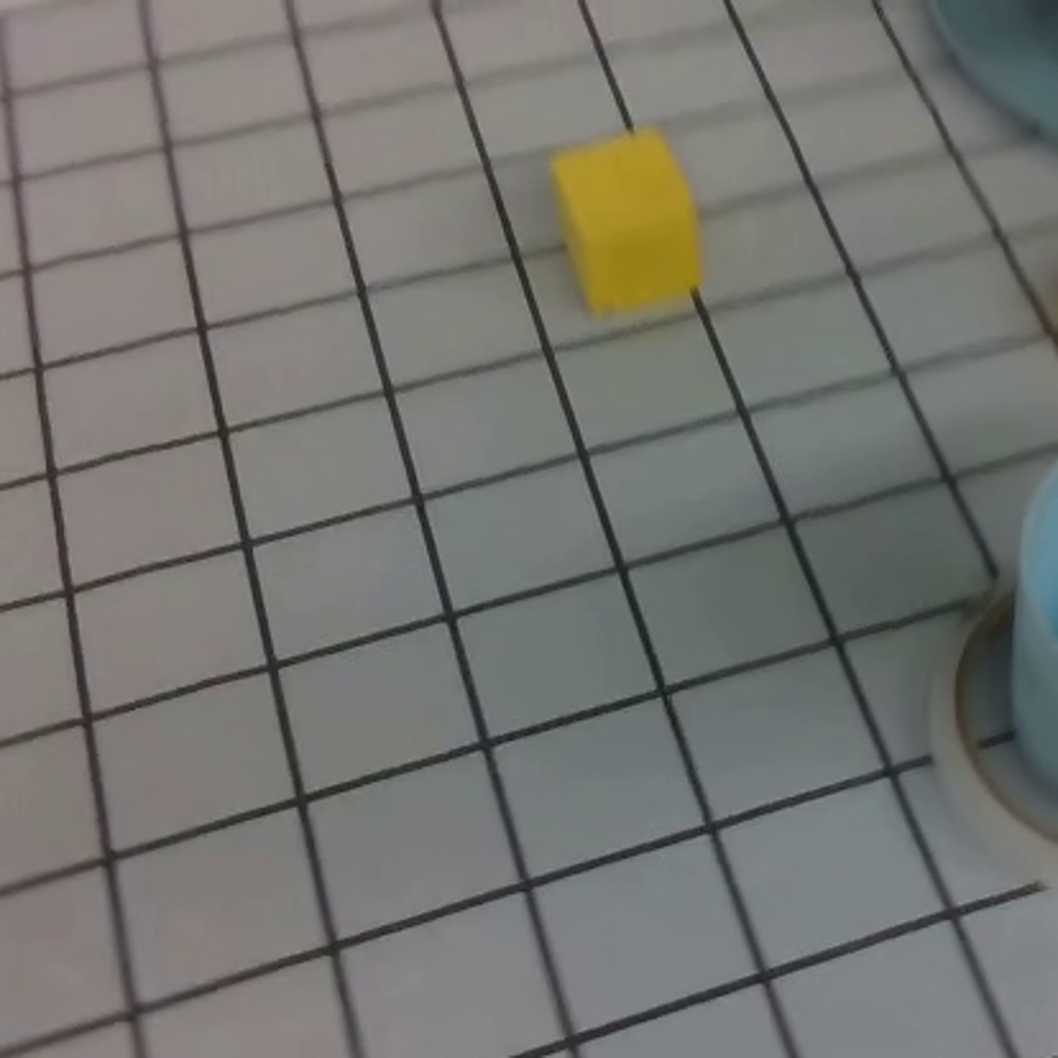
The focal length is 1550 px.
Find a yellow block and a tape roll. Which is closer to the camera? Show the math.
Yellow block: pixel (629, 218), depth ≈ 45.9 cm
Tape roll: pixel (1010, 811), depth ≈ 38.9 cm
Compare the depths: 38.9 < 45.9
Answer: tape roll
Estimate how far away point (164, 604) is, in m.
0.429
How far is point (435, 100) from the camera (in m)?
0.536
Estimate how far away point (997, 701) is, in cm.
41.1
